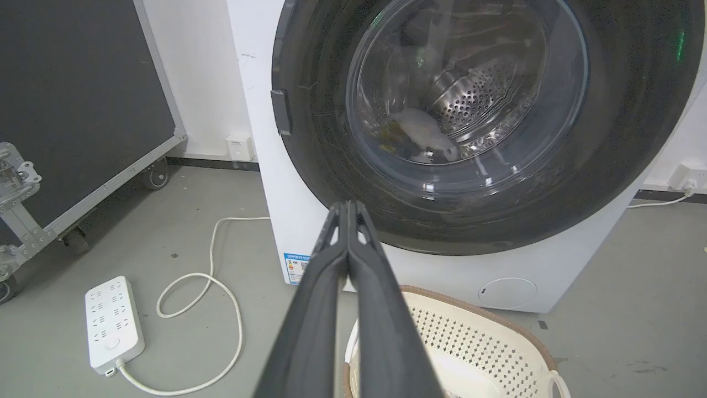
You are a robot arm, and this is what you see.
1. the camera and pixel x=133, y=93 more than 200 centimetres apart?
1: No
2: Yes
1
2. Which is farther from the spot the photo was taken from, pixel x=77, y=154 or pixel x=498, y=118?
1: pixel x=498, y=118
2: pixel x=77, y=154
2
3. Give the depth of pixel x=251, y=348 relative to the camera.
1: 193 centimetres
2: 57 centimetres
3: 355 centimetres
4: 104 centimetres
2
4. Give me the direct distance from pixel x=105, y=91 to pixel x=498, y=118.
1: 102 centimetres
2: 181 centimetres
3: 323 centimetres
1
